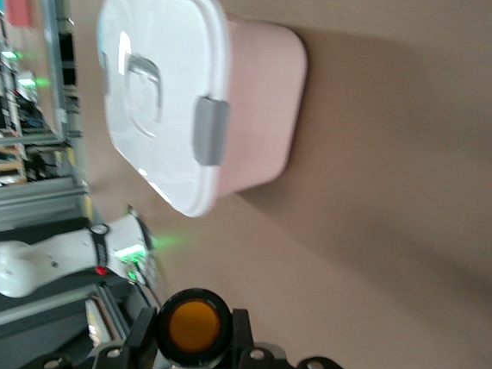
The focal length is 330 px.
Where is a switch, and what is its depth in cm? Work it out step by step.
Location: (193, 324)
Edge pixels: (157, 329), (232, 329)
Size in pixels = 232 - 157 = 75 px
Physical size ≈ 3.3 cm
Distance from the camera = focal length · physical size / size in pixels = 330 · 3.3 / 75 = 14.5 cm
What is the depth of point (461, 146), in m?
0.277
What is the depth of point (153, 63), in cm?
38.2
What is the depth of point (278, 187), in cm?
47.3
